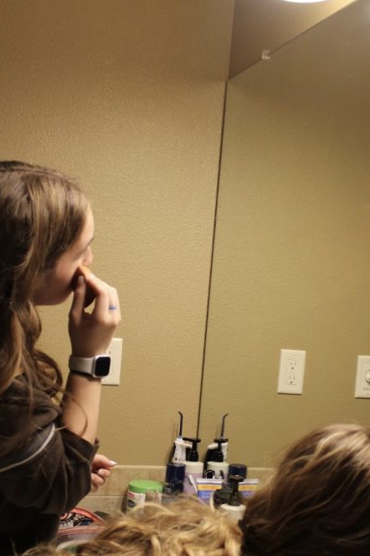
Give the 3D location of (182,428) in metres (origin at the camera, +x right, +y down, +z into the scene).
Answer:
(-0.01, 0.39, 2.02)

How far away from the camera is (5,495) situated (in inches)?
40.4

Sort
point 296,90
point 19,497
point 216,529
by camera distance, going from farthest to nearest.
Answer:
point 296,90 > point 19,497 > point 216,529

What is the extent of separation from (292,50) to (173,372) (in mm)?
833

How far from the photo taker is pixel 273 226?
176cm

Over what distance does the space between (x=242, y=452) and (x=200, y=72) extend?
98 cm

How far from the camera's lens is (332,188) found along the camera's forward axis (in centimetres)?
156

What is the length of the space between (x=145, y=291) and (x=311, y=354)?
607mm

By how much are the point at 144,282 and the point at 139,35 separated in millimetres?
616

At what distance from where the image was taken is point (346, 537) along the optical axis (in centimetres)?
77

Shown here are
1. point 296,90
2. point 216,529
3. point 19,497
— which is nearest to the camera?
point 216,529

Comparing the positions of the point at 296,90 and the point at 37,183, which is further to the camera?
the point at 296,90

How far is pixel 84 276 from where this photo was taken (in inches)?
49.6

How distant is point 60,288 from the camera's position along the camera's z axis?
1198 millimetres

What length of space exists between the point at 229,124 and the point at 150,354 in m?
0.63

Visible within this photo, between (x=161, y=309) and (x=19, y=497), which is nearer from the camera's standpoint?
(x=19, y=497)

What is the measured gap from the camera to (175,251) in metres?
2.03

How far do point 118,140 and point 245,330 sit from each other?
59 cm

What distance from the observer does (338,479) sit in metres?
0.79

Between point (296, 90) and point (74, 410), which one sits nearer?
point (74, 410)

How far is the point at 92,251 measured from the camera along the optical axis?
6.42 ft

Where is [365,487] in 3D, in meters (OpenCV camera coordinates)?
(0.18, 0.21, 0.78)

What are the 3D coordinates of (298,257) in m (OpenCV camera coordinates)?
(0.23, -0.04, 1.61)
